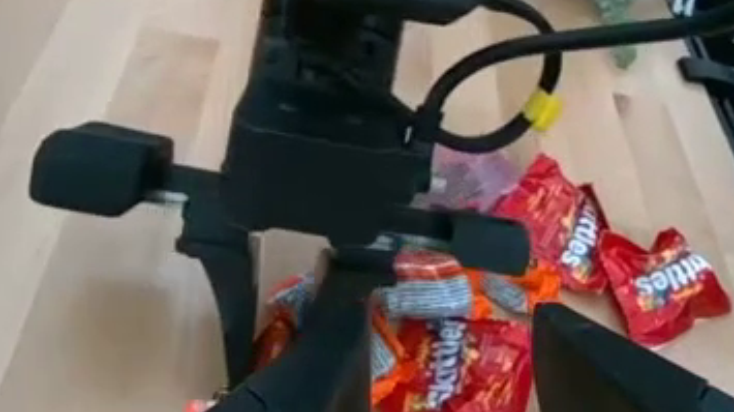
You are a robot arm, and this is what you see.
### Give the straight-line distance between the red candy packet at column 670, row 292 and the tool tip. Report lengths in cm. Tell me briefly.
29.3 centimetres.

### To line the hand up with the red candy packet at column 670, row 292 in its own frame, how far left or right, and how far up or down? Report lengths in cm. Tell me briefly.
It's 13.6 centimetres to the right and 10.9 centimetres down.

